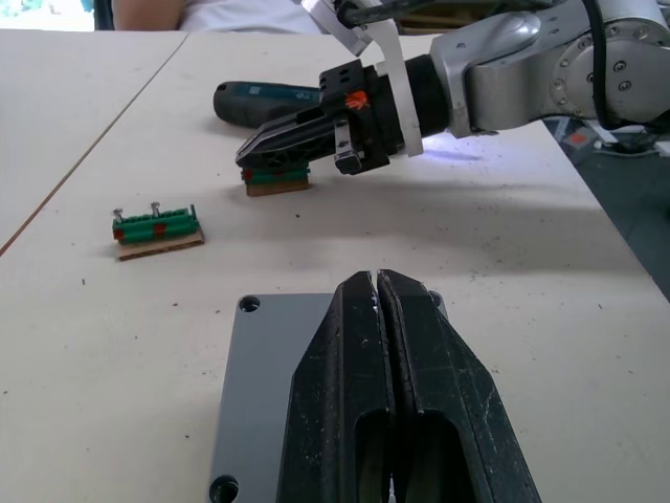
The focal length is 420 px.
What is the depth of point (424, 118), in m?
0.25
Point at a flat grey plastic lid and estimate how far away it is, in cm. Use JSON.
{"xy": [257, 393], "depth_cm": 12.6}
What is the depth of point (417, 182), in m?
0.30
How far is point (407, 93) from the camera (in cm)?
23.0
